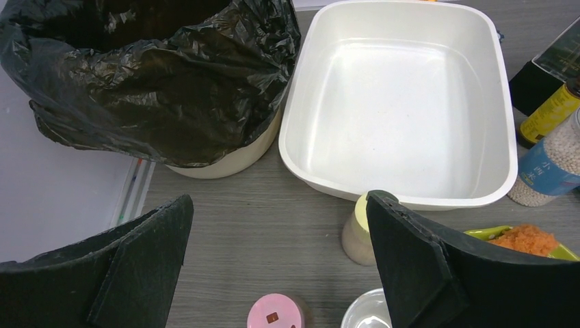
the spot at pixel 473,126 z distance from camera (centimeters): 42.0
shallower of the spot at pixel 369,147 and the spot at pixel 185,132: spot at pixel 185,132
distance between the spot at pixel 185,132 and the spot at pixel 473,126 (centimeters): 38.9
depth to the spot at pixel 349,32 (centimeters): 53.0
